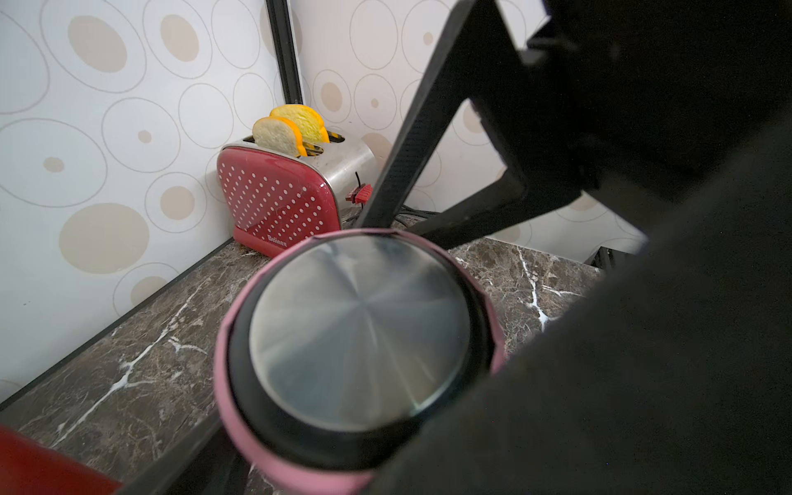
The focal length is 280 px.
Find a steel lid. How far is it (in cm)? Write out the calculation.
Position in the image: (361, 320)
Endpoints: (253, 368), (464, 296)
Size in the image = √((464 − 253)² + (368 − 296)²) = 223 px
Real size ≈ 4.7 cm
Depth = focal length × real size ÷ size in the image = 280 × 4.7 ÷ 223 = 5.9 cm
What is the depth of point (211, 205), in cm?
56.6
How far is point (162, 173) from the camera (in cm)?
47.2
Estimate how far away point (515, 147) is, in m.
0.084
